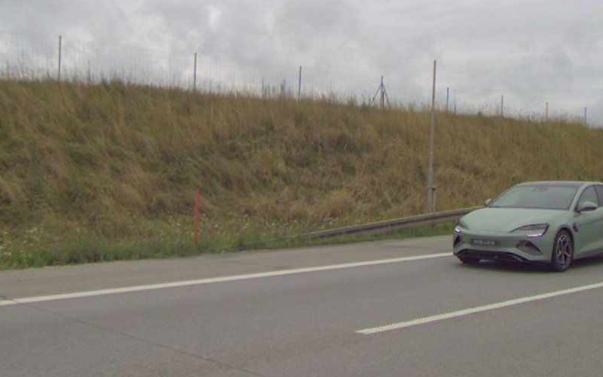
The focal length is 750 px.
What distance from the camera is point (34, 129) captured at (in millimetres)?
18794

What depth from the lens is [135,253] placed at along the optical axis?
46.0 feet

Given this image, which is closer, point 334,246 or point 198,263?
point 198,263

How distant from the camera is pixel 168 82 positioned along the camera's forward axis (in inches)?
965

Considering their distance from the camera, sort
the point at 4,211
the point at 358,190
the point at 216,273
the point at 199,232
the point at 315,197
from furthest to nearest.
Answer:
1. the point at 358,190
2. the point at 315,197
3. the point at 199,232
4. the point at 4,211
5. the point at 216,273

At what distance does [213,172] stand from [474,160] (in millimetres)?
14390

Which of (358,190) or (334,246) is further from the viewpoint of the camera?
(358,190)

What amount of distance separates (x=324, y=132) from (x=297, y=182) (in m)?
3.85

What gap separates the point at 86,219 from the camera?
1418 centimetres

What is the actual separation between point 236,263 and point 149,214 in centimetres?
625

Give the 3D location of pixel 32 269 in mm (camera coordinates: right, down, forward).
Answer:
(-4346, 1262, 11781)

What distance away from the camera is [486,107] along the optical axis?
3869cm

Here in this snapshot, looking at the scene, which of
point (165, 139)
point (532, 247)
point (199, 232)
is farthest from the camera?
point (165, 139)

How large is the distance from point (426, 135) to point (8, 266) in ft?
72.2

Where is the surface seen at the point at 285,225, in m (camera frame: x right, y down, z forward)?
(-0.47, 0.99, 20.58)

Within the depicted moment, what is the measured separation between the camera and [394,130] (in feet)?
100

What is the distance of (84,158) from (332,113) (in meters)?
11.7

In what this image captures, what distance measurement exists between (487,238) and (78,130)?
11.7 m

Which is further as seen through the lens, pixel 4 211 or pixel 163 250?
pixel 4 211

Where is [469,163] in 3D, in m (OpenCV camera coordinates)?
(6.81, -1.02, 31.72)

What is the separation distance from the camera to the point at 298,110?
89.4 feet

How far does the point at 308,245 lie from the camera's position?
53.9 feet

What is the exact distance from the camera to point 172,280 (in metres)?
10.7
